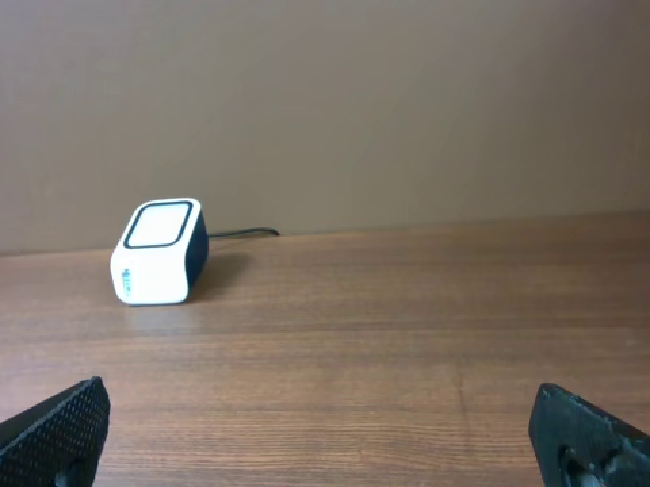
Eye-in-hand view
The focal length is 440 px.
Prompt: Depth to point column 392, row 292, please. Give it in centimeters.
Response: The z-distance from the camera to point column 392, row 292 is 47.9 centimetres.

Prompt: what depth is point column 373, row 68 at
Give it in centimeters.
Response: Point column 373, row 68 appears at a camera distance of 54.3 centimetres.

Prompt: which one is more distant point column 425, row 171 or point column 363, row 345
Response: Out of point column 425, row 171 and point column 363, row 345, the one further from the camera is point column 425, row 171.

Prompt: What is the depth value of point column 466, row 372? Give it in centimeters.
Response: The camera is separated from point column 466, row 372 by 35.9 centimetres.

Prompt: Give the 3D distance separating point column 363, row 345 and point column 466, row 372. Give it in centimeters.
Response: The Euclidean distance from point column 363, row 345 to point column 466, row 372 measures 9.2 centimetres.

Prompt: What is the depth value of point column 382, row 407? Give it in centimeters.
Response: From the viewpoint of this photo, point column 382, row 407 is 33.4 centimetres away.

